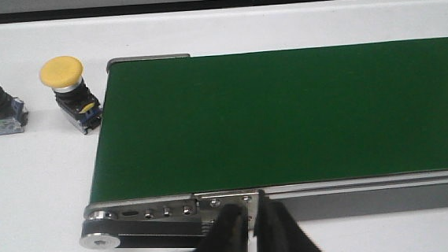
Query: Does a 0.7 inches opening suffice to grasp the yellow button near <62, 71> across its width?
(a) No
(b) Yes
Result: (a) No
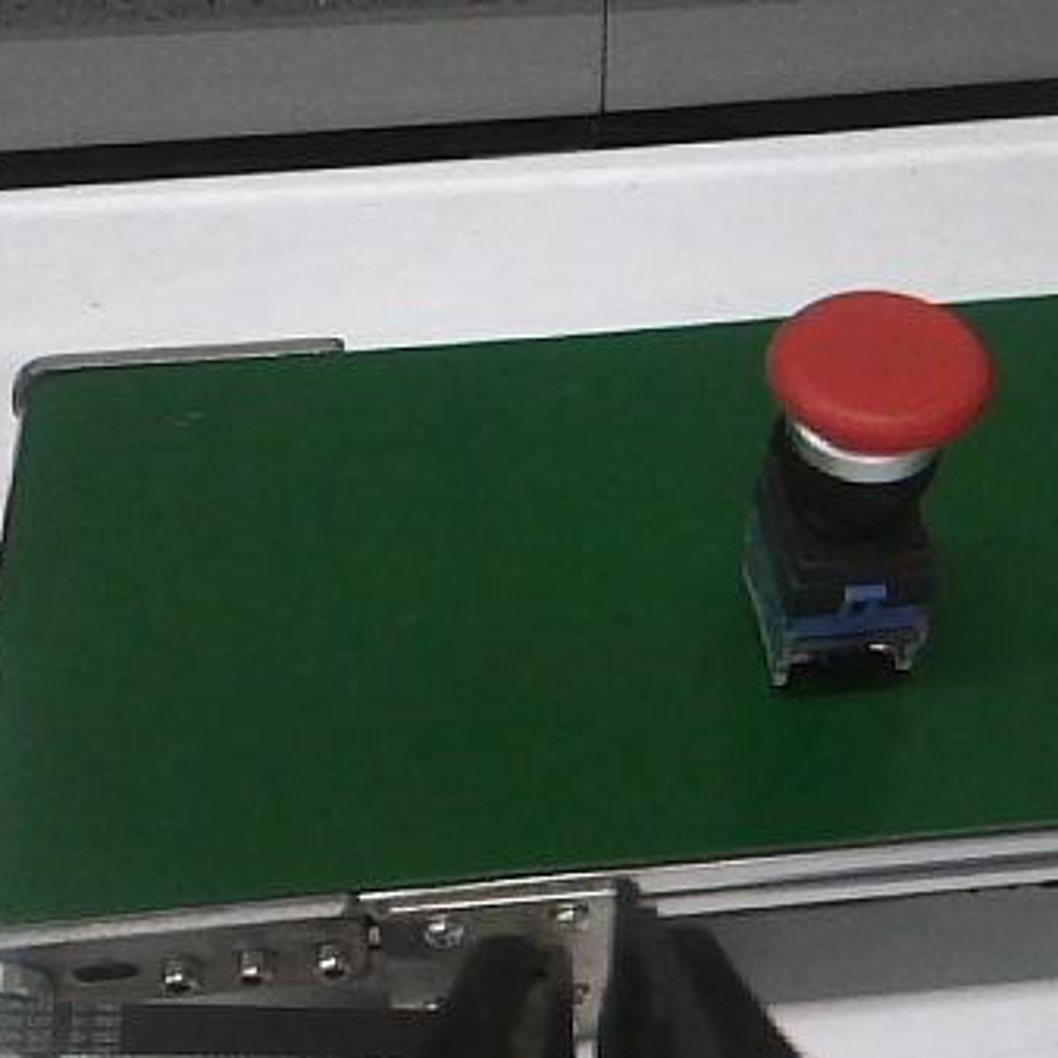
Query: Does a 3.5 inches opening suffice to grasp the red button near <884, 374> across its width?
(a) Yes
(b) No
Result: (a) Yes
